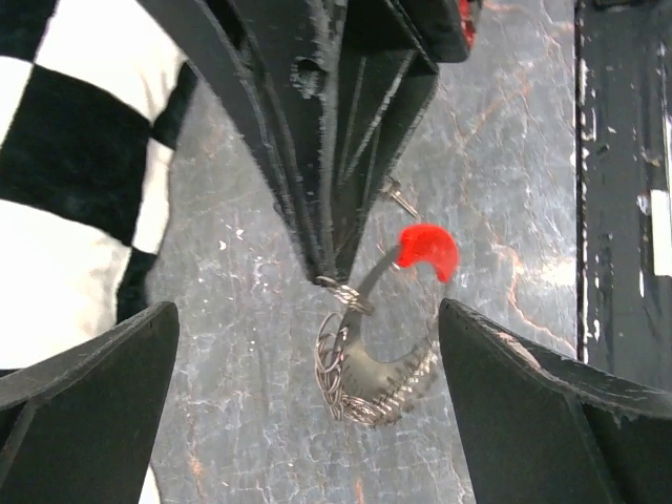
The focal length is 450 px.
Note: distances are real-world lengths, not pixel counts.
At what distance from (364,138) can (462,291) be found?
29.8cm

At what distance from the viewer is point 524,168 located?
419 mm

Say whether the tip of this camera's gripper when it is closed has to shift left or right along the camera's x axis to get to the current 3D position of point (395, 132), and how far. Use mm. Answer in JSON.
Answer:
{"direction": "right", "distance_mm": 30}

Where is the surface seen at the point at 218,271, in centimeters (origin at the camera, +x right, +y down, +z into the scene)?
(-13.0, 2.2, 49.8)

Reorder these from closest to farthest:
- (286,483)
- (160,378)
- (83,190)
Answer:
(160,378), (286,483), (83,190)

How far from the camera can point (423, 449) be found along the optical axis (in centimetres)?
37.9

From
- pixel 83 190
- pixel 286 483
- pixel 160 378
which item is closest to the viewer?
pixel 160 378

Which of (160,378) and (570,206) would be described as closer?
(160,378)

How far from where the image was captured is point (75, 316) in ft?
1.385

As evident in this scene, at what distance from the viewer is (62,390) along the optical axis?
0.078m

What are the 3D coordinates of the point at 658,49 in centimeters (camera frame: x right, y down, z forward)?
(28.0, -17.6, 40.8)

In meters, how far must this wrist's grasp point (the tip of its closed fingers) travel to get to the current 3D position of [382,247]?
0.301

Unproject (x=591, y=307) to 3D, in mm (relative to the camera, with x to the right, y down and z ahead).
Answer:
(202, 44, 369)

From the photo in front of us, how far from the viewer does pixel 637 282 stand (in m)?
0.363

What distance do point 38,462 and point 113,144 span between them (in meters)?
0.475

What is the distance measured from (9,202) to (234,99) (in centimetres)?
40.0

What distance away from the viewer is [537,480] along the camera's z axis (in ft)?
0.282

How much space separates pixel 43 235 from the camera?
414mm

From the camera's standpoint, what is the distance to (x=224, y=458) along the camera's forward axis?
17.08 inches

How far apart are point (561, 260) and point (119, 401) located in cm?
37.2

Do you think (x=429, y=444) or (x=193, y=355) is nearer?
(x=429, y=444)

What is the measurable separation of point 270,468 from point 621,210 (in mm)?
378

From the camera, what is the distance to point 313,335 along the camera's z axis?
440 millimetres

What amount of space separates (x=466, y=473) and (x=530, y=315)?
13.7 cm

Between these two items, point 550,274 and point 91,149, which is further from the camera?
point 91,149

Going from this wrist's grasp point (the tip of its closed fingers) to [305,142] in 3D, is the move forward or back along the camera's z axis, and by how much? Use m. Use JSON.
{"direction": "back", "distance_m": 0.032}

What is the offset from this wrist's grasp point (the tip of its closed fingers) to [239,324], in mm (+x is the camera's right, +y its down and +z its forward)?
(-91, 57, 322)
